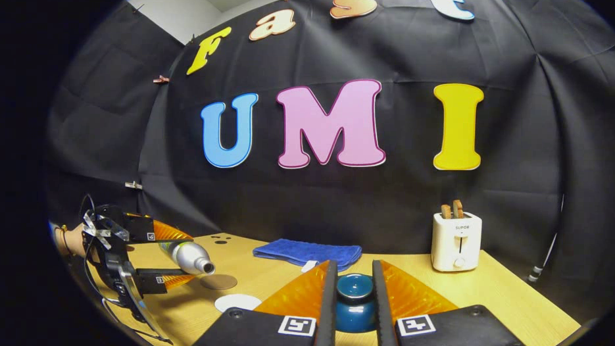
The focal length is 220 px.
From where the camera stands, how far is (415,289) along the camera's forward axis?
0.085 m

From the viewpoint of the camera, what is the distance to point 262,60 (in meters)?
0.850

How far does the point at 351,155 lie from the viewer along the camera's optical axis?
0.684 metres

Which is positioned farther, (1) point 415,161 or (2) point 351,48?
(2) point 351,48

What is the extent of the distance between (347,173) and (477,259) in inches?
20.08

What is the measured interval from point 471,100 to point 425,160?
278 mm

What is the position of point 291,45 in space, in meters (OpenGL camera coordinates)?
(-0.111, 0.649, -0.796)

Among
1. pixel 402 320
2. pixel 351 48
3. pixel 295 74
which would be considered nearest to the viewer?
pixel 402 320

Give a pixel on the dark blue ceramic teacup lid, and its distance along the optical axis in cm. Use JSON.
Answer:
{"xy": [354, 304], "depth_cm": 9.0}

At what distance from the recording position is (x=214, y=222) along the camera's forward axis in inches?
40.02

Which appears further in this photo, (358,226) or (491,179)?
(358,226)

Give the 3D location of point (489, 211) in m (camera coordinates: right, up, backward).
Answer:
(0.560, -0.145, -0.473)

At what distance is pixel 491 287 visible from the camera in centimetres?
26.7

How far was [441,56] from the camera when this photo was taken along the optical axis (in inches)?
20.40

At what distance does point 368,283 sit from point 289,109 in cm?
76.3

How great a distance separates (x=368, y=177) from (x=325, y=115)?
0.287m

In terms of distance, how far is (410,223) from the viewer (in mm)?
634

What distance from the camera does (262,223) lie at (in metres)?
0.887
